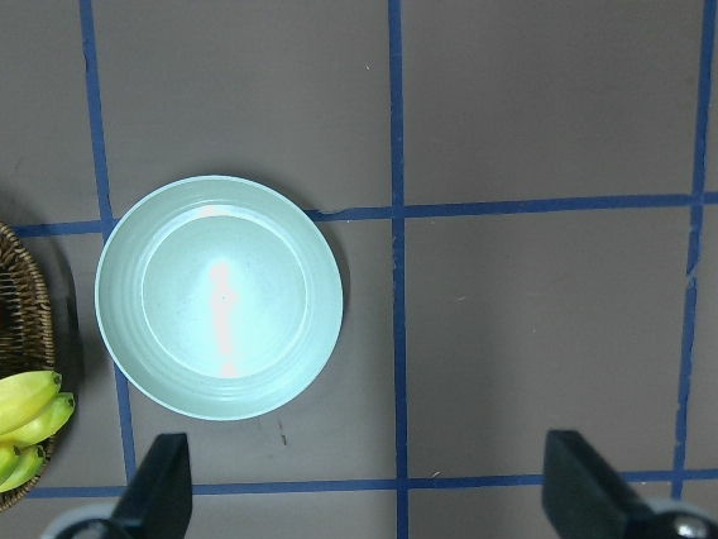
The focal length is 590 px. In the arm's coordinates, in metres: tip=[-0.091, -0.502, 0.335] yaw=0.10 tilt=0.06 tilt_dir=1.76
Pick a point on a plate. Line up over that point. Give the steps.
Plate: at (219, 284)
Where the gripper would land: (349, 289)
Gap right in the image ≈ -0.107 m
Gap up in the image ≈ 0.007 m
Image right, in the arm's axes = (cos(yaw), sin(yaw)) = (cos(0.10), sin(0.10)) = (0.995, 0.100)
Image up, in the arm's axes = (-sin(yaw), cos(yaw)) = (-0.100, 0.995)
Move = gap right · image right + gap up · image up = -0.107 · (0.995, 0.100) + 0.007 · (-0.100, 0.995) = (-0.107, -0.004) m
Goal = tip + move = (-0.091, -0.502) + (-0.107, -0.004) = (-0.198, -0.506) m
Length of the move = √((-0.107)² + (-0.004)²) = 0.107 m
Already lined up (within 0.02 m)? 0.107 ≥ 0.02, so no
